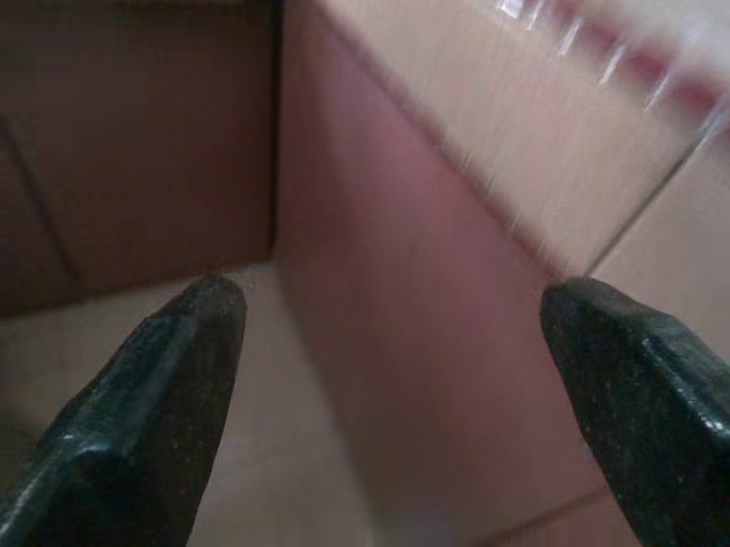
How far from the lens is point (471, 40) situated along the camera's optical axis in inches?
8.19

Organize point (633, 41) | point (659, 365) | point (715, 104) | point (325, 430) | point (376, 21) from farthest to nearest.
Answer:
point (325, 430) → point (376, 21) → point (633, 41) → point (715, 104) → point (659, 365)

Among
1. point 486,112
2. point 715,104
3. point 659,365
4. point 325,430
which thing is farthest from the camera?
point 325,430

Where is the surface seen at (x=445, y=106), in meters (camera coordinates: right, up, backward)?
(0.042, 0.084, -0.240)

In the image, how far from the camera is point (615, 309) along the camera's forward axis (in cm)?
7.8

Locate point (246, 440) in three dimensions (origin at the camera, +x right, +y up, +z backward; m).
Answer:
(-0.209, -0.309, -0.805)

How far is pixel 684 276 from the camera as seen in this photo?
0.140 metres

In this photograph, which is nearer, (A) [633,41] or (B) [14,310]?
(A) [633,41]

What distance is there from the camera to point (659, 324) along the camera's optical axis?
71mm

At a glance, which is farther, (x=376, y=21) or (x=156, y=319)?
(x=376, y=21)

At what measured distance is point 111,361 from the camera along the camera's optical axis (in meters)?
0.067

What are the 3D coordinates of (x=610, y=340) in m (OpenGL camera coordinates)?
(0.040, -0.012, -0.075)

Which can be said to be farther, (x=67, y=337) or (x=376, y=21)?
(x=67, y=337)

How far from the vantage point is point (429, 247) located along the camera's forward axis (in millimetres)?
386

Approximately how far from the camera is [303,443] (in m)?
0.811

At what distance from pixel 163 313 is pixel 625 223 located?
14.7 centimetres

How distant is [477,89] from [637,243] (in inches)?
4.06

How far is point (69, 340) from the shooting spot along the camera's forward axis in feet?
2.838

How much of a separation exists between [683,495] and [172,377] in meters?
0.072

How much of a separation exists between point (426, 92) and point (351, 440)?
2.301 ft

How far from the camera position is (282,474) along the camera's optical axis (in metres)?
0.788

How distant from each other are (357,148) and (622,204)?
34.6 centimetres

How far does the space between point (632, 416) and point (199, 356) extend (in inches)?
2.71
